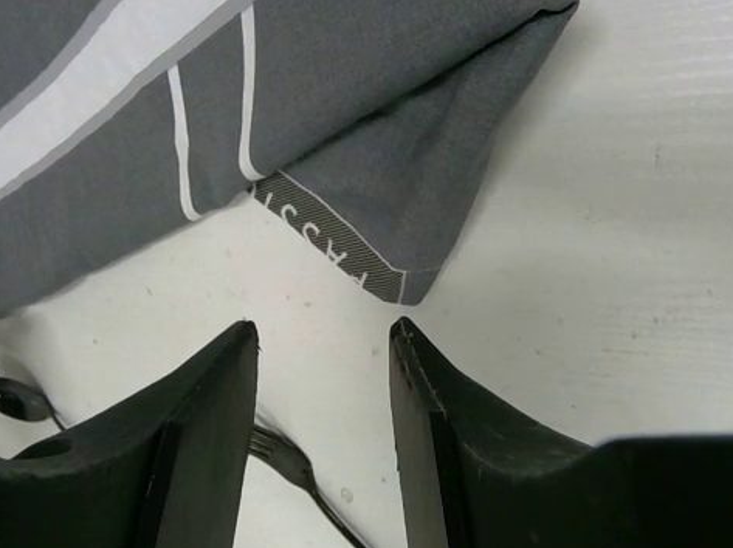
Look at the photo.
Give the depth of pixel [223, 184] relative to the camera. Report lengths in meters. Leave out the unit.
0.243
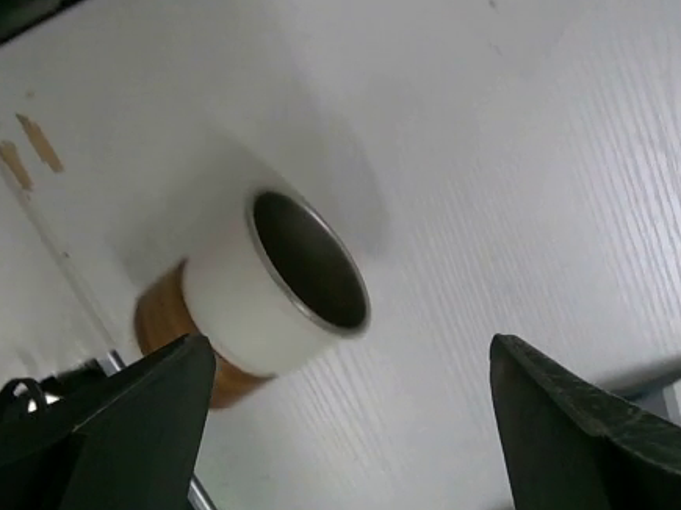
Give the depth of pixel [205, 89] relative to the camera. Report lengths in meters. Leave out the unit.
0.286
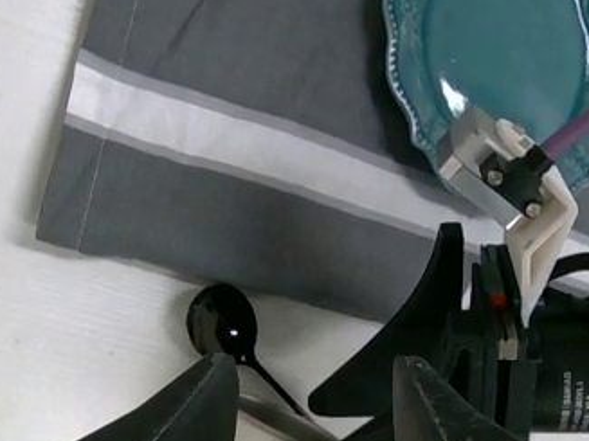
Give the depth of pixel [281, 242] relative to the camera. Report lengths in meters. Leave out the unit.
0.383
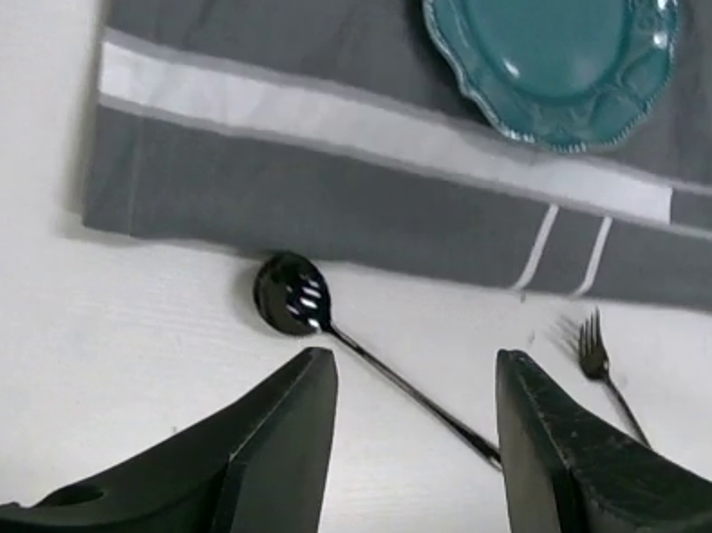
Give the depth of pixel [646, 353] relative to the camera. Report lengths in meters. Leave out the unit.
0.485
